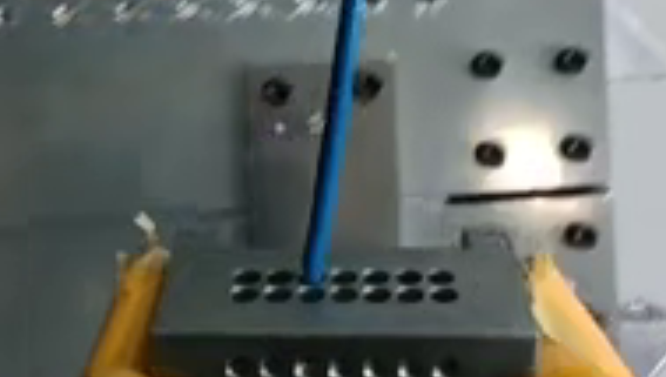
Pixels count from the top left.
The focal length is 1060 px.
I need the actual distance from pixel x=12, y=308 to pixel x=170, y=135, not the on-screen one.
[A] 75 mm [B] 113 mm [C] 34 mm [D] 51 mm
[A]
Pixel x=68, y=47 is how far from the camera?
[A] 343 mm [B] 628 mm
[A]
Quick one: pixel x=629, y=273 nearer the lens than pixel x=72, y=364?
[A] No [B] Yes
[A]
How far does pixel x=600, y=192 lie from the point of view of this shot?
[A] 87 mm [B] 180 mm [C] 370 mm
[C]
